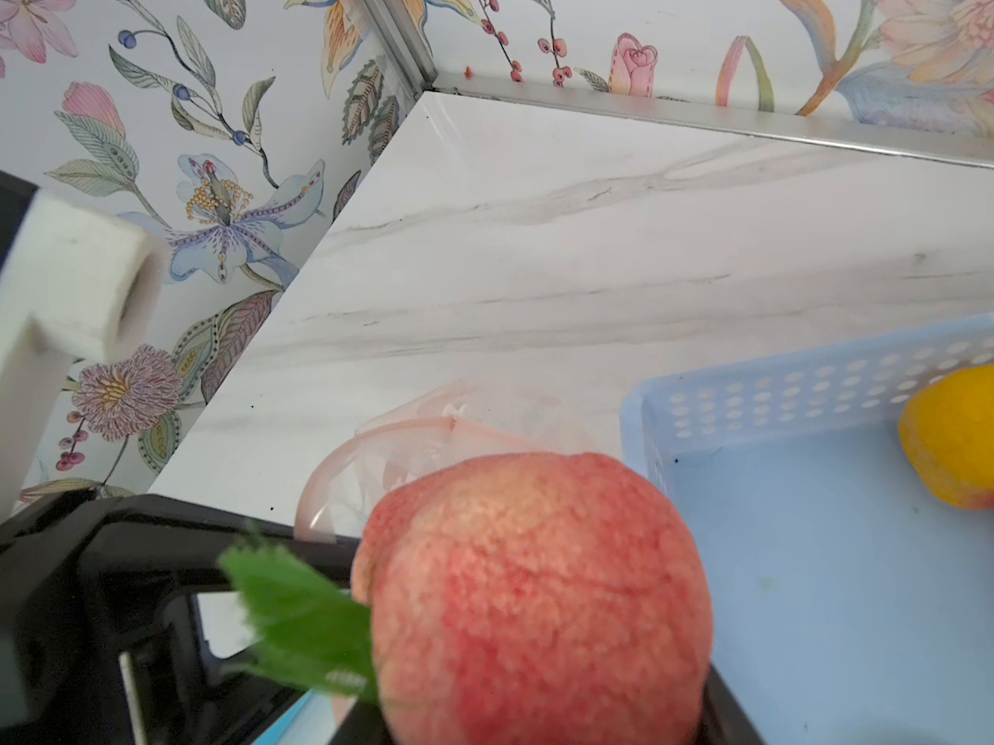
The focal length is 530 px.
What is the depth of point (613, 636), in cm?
7.2
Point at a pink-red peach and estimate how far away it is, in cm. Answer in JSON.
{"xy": [537, 639], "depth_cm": 7.0}
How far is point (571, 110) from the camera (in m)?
0.502
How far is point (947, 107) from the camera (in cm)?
37.3
